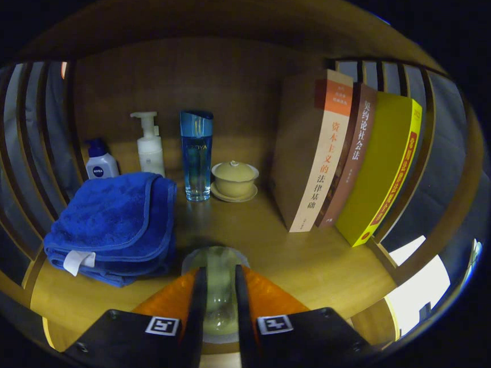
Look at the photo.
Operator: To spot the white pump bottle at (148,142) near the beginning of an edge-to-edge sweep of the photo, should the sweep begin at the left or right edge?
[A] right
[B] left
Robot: B
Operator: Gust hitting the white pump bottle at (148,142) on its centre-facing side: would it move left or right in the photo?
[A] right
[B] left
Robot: B
